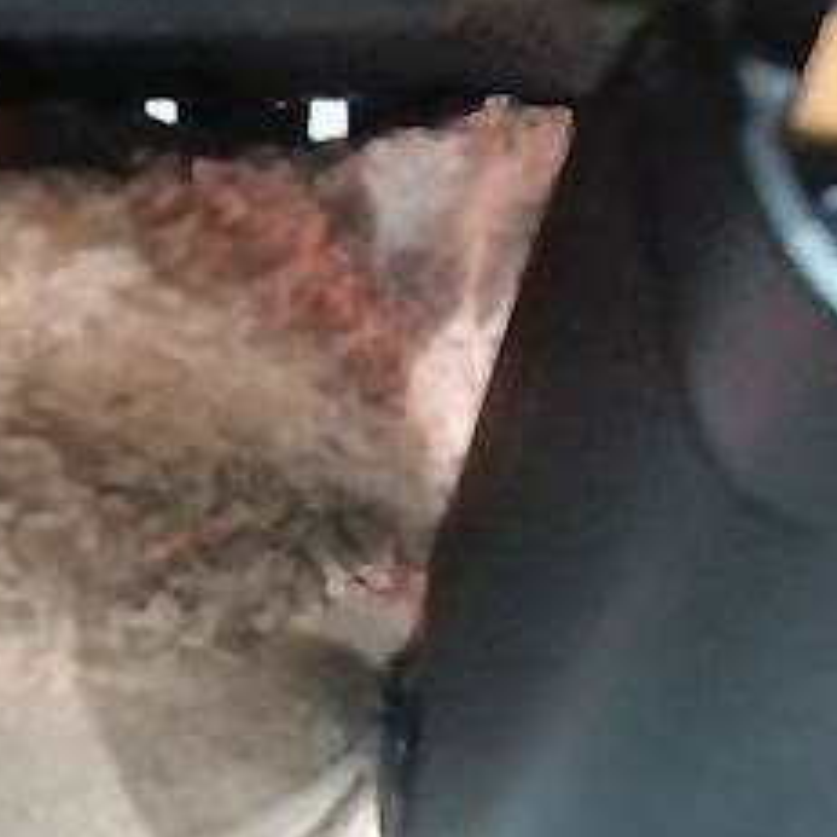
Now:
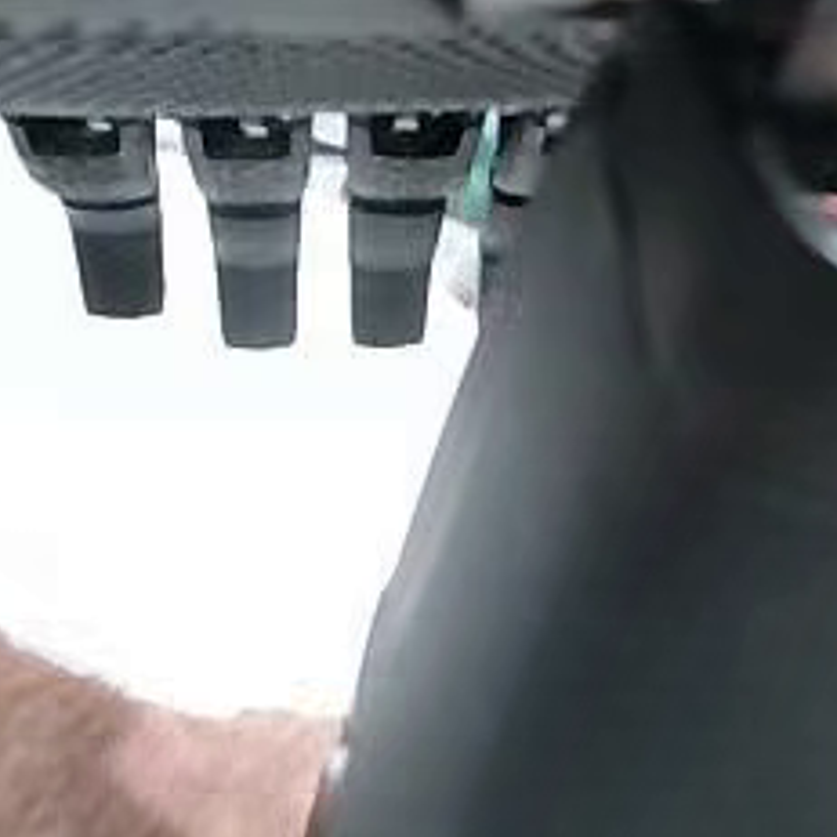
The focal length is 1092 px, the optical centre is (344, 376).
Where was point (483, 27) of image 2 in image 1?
on the gripper
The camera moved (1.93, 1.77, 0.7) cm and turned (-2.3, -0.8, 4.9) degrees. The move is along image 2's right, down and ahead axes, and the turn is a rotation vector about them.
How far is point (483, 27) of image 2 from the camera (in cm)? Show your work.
Same point in image 1: it moves with the camera, so can't triangulate
Depth ≈ 6.8 cm
